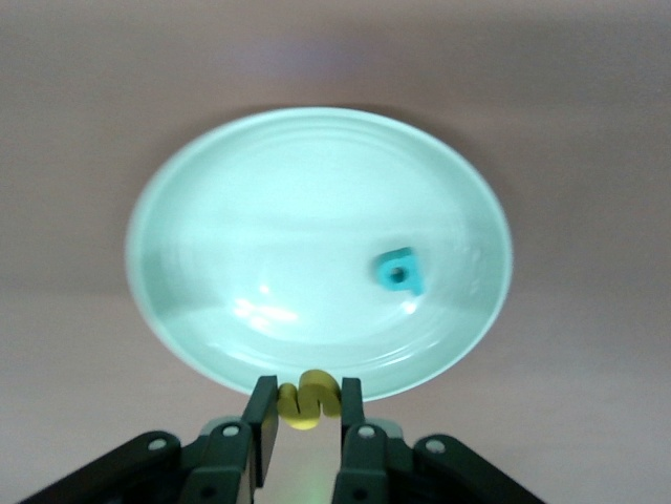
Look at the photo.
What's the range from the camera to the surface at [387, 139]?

~0.186 m.

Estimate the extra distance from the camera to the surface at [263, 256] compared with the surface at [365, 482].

~0.141 m.

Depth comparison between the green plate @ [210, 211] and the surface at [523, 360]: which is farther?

The surface at [523, 360].

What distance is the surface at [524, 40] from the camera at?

~0.170 m.

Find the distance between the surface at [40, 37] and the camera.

~0.169 m.

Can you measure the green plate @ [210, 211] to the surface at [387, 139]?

~0.098 m.

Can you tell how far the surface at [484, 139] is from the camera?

~0.195 m.

